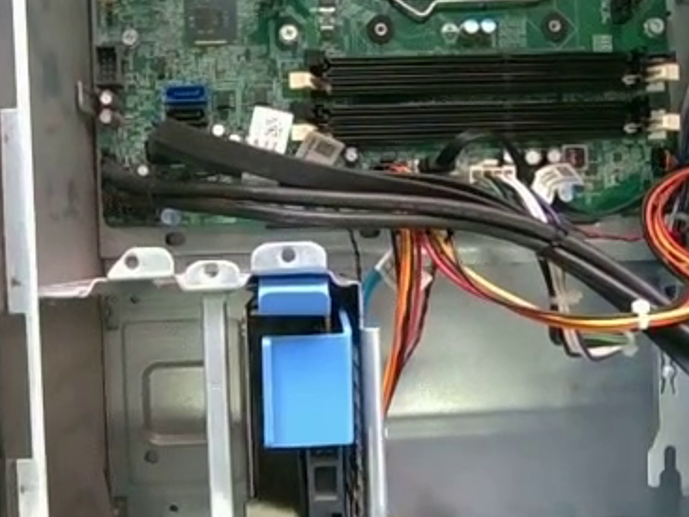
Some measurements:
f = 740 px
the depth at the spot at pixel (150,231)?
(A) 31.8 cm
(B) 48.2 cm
A
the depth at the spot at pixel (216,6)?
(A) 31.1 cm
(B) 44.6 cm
A
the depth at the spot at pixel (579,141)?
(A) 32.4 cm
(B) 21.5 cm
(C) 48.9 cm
A
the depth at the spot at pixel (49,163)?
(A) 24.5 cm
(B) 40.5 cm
A
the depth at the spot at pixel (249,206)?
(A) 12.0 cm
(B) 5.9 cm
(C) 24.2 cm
C
